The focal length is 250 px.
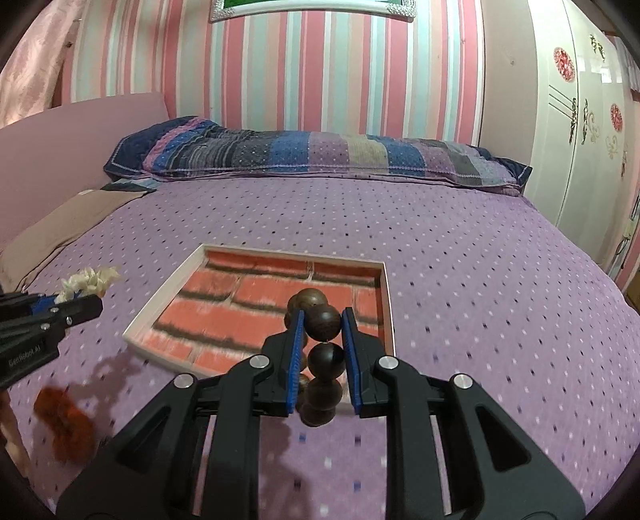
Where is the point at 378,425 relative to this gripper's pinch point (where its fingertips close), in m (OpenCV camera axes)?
(0.059, 0.138, 0.074)

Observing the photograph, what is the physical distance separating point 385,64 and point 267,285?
157.3 cm

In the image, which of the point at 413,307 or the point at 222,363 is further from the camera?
the point at 413,307

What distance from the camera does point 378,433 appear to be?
196 millimetres

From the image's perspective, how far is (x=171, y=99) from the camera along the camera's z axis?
4.368 feet

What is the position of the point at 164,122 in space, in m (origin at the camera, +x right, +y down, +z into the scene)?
(-1.023, -0.876, 1.222)

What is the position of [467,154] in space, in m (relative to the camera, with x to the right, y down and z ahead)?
(0.815, -0.553, 1.102)

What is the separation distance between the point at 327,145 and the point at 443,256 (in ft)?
2.33

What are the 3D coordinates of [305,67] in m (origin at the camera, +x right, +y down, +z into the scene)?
(-0.085, -1.187, 1.241)

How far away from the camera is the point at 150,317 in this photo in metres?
0.29

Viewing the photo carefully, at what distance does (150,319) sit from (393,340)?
331mm

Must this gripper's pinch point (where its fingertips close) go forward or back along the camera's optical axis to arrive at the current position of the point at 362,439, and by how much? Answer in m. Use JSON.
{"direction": "forward", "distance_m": 0.061}

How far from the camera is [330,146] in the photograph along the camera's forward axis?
964mm

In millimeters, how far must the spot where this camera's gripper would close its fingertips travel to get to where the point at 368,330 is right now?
208

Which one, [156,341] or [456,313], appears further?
[456,313]

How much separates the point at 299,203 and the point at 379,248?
31.3 centimetres

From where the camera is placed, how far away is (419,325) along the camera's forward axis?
1.070ft

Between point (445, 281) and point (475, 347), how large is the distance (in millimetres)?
152

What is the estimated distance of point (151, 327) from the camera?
292 millimetres

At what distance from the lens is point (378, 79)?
4.102ft

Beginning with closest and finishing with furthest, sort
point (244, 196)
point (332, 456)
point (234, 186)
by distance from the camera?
point (332, 456) < point (244, 196) < point (234, 186)

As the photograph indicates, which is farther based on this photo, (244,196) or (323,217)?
(244,196)

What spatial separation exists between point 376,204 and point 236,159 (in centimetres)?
62.4

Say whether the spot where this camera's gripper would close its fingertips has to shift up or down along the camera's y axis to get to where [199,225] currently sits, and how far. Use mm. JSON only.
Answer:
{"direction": "up", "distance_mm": 113}

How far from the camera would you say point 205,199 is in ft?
2.44

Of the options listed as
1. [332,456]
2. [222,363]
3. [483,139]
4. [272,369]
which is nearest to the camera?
[272,369]

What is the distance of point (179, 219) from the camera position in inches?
23.82
